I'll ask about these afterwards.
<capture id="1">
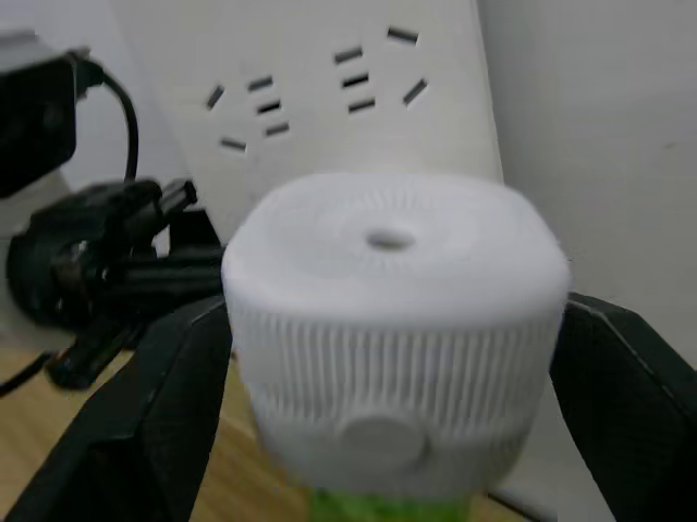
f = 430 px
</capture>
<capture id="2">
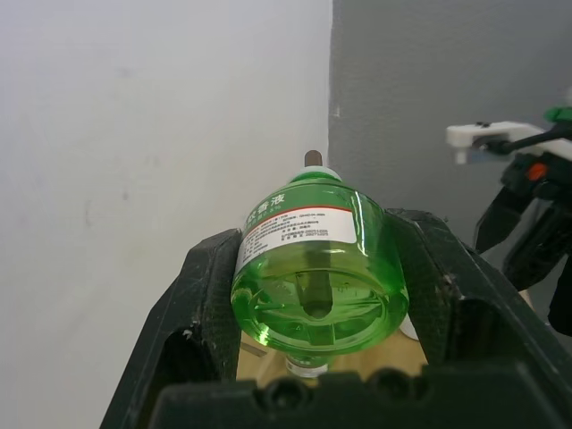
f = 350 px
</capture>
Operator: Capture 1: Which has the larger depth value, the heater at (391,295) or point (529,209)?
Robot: Point (529,209)
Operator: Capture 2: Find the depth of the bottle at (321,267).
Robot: Approx. 79 mm
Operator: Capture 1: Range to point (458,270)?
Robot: Approx. 67 mm
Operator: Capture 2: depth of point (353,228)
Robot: Approx. 84 mm
